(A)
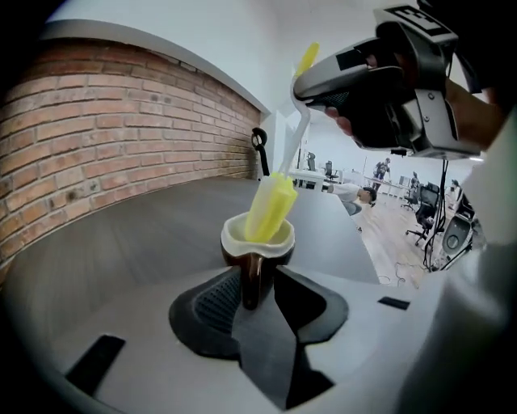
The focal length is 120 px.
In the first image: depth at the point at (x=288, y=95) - 40.2 in
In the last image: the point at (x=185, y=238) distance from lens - 8.6 in
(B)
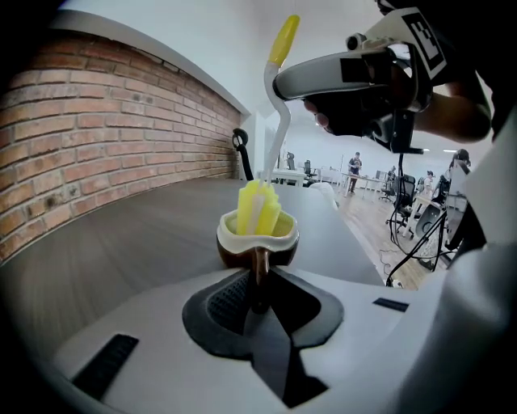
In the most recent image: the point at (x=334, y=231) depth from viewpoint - 9.7 in
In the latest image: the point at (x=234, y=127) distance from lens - 45.9 in
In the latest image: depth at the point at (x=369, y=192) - 207.2 in
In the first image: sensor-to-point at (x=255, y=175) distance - 56.1 in
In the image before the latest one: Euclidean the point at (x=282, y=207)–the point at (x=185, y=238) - 8.1 in
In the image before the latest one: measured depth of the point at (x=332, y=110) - 3.9 in
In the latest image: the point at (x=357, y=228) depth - 75.7 in
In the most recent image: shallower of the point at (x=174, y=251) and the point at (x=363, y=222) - the point at (x=174, y=251)
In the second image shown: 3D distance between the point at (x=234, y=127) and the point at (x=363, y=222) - 114.8 in
